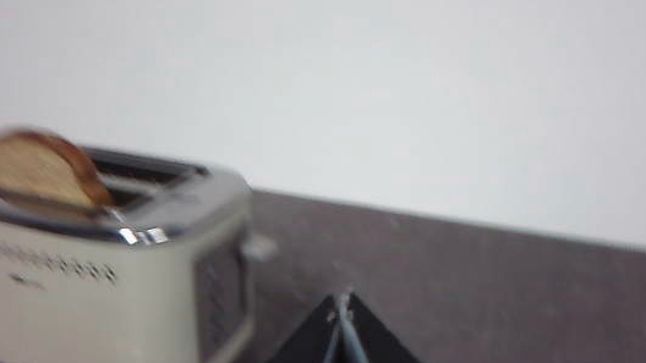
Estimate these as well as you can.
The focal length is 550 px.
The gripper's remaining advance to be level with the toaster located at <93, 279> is 10 inches.
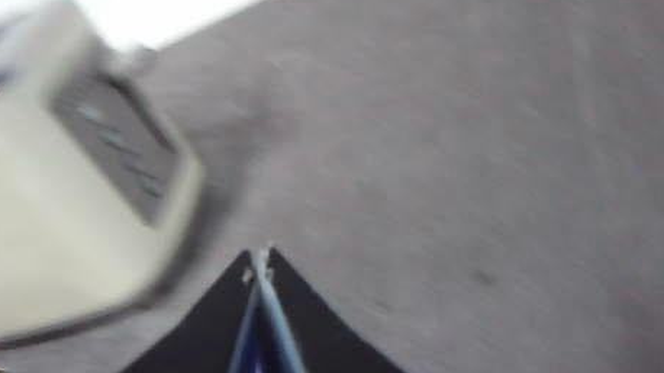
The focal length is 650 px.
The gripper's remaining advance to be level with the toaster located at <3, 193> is 9 inches.
